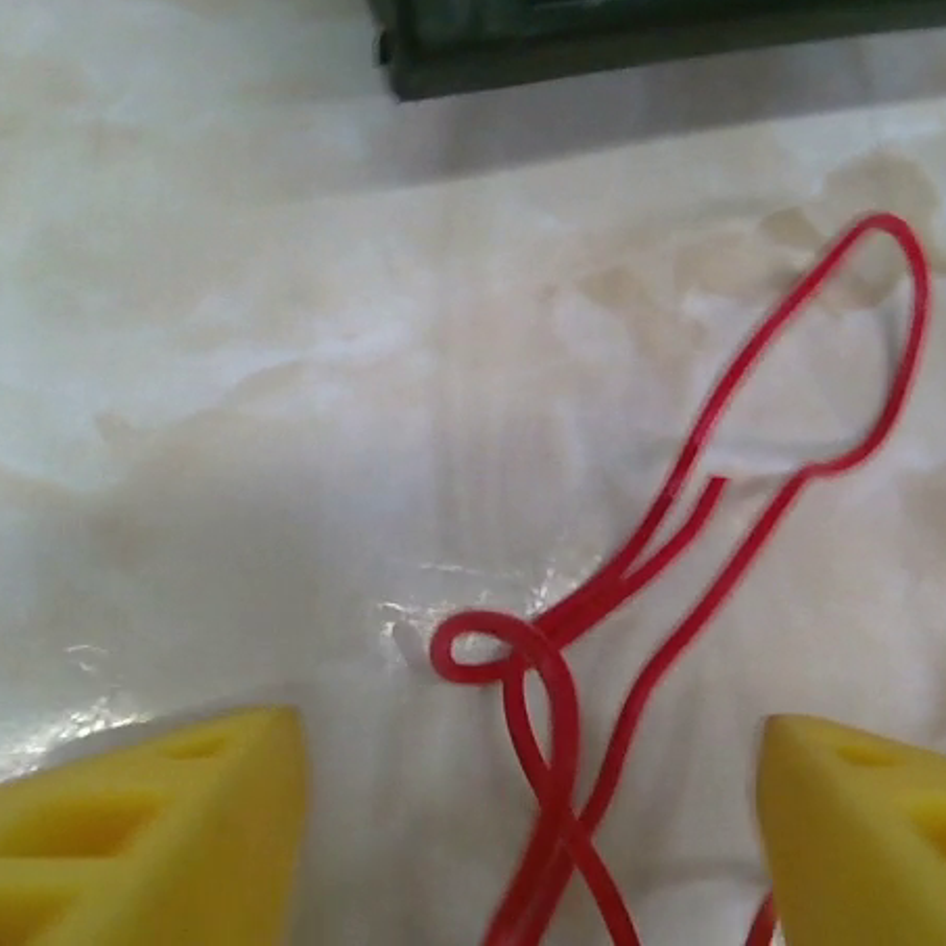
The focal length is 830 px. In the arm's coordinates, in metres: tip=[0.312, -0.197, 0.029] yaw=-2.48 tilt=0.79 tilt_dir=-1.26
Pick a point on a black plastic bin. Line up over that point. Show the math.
Black plastic bin: at (477, 15)
Where the gripper would land: (495, 742)
Gap right in the image ≈ -0.014 m
Gap up in the image ≈ 0.079 m
Image right, in the arm's axes = (cos(yaw), sin(yaw)) = (cos(-2.48), sin(-2.48)) = (-0.789, -0.614)
Image up, in the arm's axes = (-sin(yaw), cos(yaw)) = (0.614, -0.789)
Move = gap right × image right + gap up × image up = -0.014 × (-0.789, -0.614) + 0.079 × (0.614, -0.789) = (0.060, -0.054) m
New position = tip + move = (0.312, -0.197) + (0.060, -0.054) = (0.372, -0.251) m
Length of the move = √(0.060² + (-0.054)²) = 0.081 m
Lined up before moving (within 0.02 m)? 0.081 ≥ 0.02, so no
